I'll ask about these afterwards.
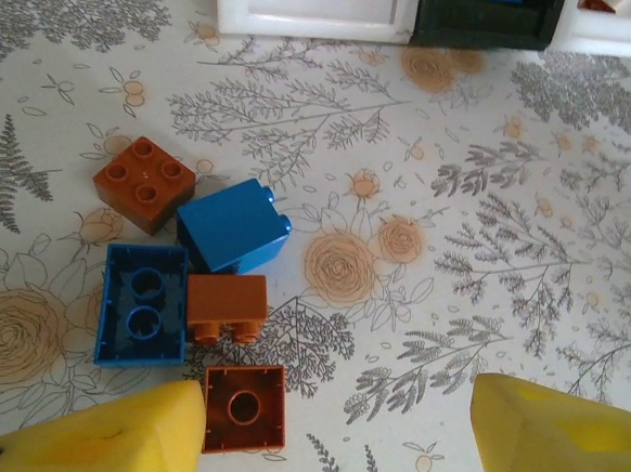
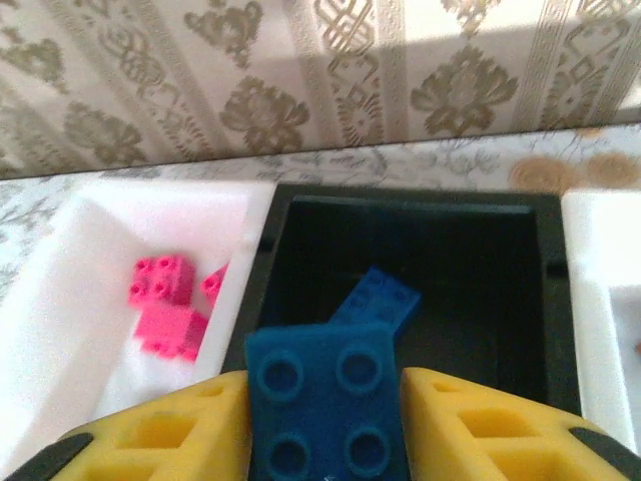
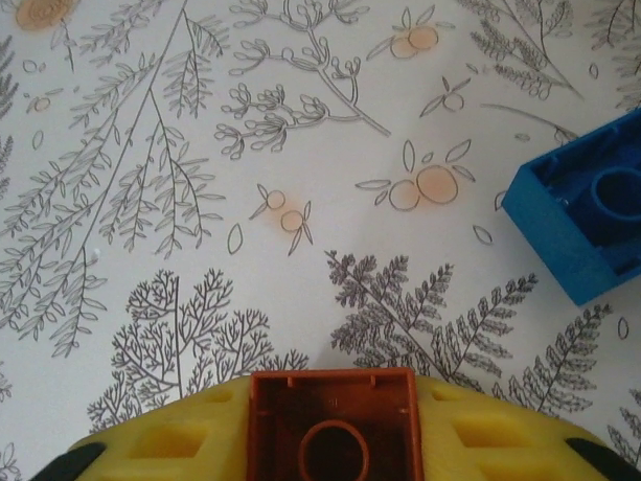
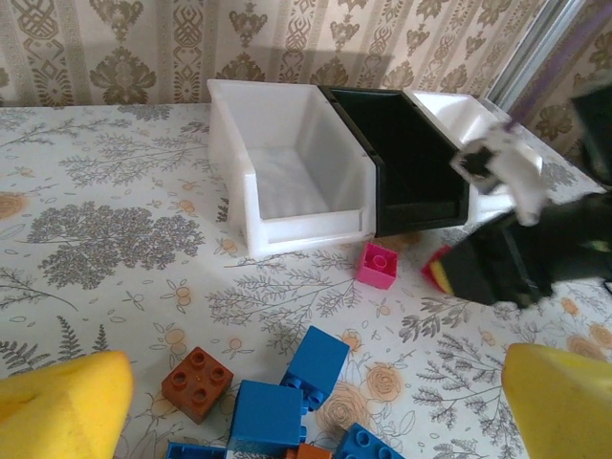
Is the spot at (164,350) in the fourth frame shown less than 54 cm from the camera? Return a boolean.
True
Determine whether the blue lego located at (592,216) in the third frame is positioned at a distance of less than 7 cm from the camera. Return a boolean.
False
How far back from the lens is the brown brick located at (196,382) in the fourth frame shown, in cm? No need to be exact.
About 23 cm.
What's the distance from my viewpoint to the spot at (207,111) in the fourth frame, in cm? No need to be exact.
About 46 cm from the camera.
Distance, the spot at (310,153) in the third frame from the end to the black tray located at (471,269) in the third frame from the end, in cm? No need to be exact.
Somewhere around 16 cm.
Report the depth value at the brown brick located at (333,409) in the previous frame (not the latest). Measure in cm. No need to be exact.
Maybe 9 cm.
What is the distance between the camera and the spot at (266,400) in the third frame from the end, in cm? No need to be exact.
Around 8 cm.
